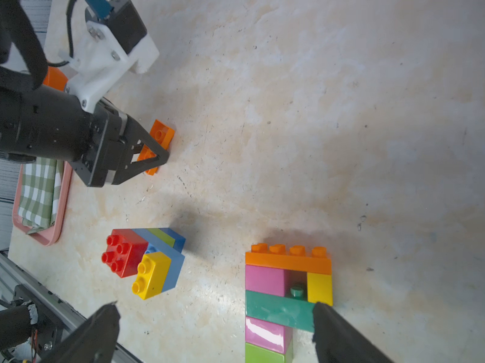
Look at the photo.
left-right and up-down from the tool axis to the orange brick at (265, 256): right 3.8 cm, then down 2.6 cm
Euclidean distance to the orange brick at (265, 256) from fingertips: 7.6 cm
